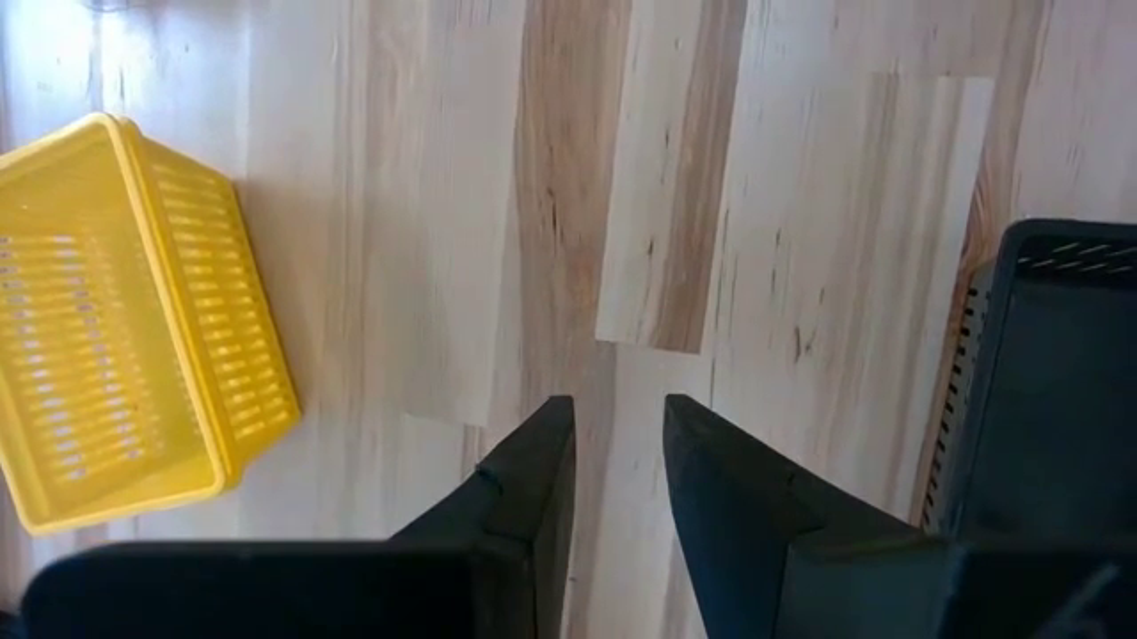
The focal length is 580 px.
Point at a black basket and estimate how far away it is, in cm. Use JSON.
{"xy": [1033, 478], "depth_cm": 21.0}
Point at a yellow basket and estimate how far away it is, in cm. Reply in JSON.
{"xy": [148, 396], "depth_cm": 29.5}
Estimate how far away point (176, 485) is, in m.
0.238
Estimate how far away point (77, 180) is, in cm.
24.4
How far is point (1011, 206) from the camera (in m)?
0.203
